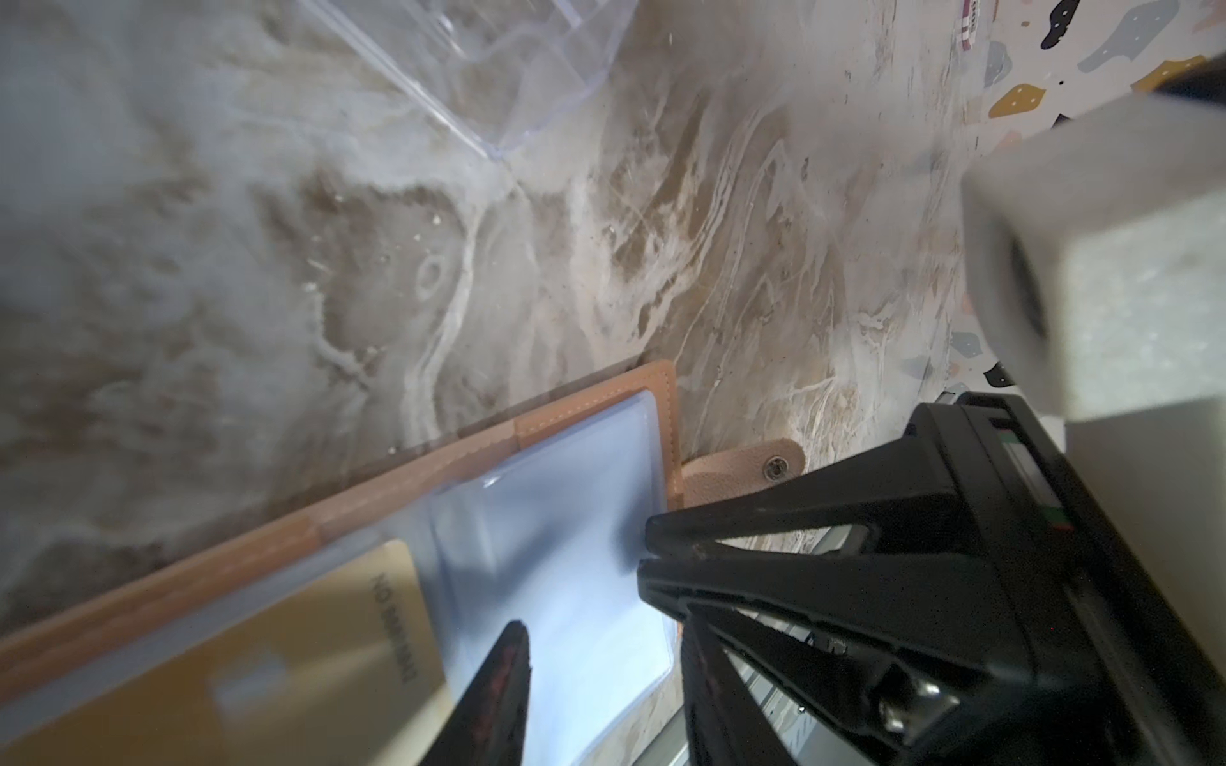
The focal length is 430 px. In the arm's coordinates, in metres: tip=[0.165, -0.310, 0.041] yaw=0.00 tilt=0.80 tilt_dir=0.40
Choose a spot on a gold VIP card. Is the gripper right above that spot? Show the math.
Gold VIP card: pixel (317, 684)
Going straight down, the gripper lands at: (531, 597)
Offset right in the picture: about -0.048 m
Offset up in the picture: about 0.005 m, ignoring height (the point only appears below the landing spot because of the viewpoint)
Picture right, in the arm's axes = (cos(yaw), sin(yaw)) = (cos(0.00), sin(0.00)) = (1.000, 0.000)
Picture up, in the arm's axes = (-sin(yaw), cos(yaw)) = (0.000, 1.000)
Move = offset right * picture right + offset up * picture up = -0.048 * (1.000, 0.000) + 0.005 * (0.000, 1.000) = (-0.048, 0.005) m
Goal = tip + move = (0.165, -0.310) + (-0.048, 0.005) = (0.117, -0.305) m
Length of the move = sqrt((-0.048)^2 + 0.005^2) = 0.048 m
Lined up (within 0.02 m)? 0.048 >= 0.02, so no
